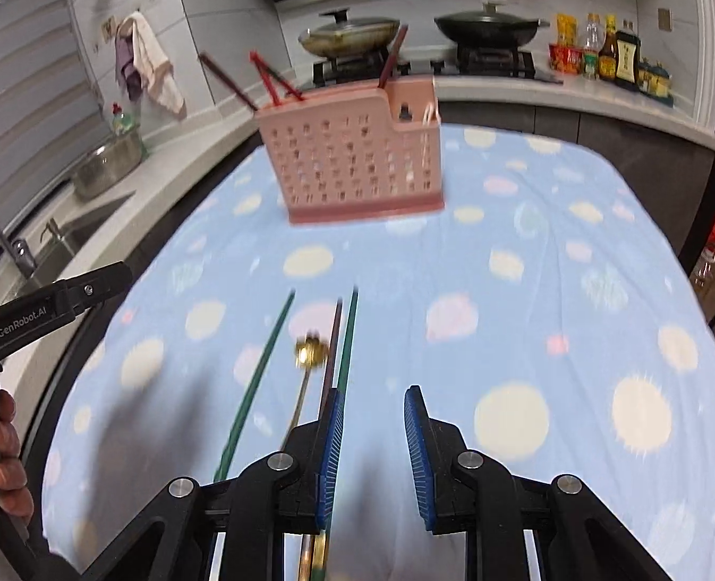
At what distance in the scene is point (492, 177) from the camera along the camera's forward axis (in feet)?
1.30

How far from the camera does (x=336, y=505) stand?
16.8cm

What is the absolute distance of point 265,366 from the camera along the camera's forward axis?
0.25 meters

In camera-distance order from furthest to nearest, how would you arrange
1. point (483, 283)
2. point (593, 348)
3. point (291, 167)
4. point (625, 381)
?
point (291, 167), point (483, 283), point (593, 348), point (625, 381)

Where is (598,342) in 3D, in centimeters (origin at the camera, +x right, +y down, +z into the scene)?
(18.9, 3.7, 20.6)

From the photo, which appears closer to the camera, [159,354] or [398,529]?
[398,529]

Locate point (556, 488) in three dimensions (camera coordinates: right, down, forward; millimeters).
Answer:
(47, 46, 56)

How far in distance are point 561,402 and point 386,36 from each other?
103.3 cm

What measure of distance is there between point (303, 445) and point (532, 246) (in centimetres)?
29.4

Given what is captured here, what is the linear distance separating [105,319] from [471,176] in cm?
55.0

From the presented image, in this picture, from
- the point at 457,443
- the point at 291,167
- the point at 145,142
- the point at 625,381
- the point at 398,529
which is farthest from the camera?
the point at 145,142

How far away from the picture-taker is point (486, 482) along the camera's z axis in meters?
0.06

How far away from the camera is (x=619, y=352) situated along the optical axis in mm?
195

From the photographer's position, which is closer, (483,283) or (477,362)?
(477,362)

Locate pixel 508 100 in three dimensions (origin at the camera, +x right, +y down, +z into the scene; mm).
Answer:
(336, -447, 608)

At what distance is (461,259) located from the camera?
0.29m

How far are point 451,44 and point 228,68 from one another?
798mm

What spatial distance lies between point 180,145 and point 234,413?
0.78 m

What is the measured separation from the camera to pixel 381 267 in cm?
30.8

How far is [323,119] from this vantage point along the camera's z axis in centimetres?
28.9

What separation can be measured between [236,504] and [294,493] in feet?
0.05

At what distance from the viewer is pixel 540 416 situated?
0.593ft

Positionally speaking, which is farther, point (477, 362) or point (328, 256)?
point (328, 256)
